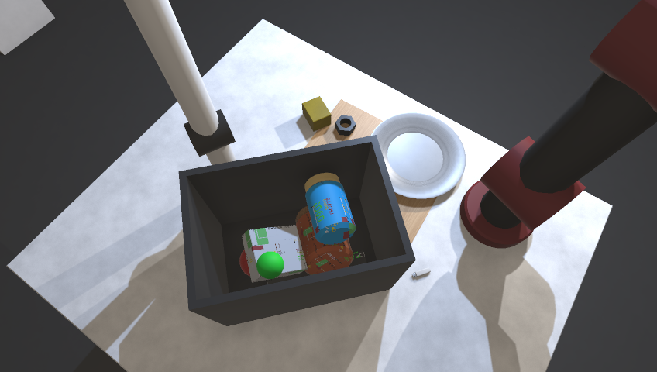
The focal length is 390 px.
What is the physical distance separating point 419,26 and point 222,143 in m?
1.91

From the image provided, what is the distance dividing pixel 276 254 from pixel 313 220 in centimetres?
7.8

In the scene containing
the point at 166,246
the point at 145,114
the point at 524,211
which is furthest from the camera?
the point at 145,114

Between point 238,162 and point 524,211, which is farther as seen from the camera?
point 524,211

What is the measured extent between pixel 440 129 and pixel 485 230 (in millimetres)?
244

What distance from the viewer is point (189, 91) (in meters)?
0.53

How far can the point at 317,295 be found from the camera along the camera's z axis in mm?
610

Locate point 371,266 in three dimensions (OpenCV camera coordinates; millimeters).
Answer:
(57, 106, 522)

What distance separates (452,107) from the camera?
1980 mm

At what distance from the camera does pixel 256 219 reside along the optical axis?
77.6cm

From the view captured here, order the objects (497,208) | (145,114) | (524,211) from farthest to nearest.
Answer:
1. (145,114)
2. (497,208)
3. (524,211)

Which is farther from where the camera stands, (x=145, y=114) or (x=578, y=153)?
(x=145, y=114)

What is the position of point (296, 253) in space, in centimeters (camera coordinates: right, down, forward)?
(-5.2, 10.7, 63.2)

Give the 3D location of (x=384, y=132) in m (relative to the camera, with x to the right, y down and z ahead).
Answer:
(0.122, -0.117, 0.854)

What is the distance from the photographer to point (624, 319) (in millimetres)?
1564

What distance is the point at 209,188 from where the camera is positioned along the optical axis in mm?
624

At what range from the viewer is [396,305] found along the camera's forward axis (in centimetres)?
71.5

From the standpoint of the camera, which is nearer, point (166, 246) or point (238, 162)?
point (238, 162)

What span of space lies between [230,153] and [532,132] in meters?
1.72

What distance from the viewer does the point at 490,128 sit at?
1.93 meters

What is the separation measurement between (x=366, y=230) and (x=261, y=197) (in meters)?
0.22

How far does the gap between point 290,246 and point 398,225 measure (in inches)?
7.25

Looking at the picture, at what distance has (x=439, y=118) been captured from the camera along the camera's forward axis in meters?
0.89
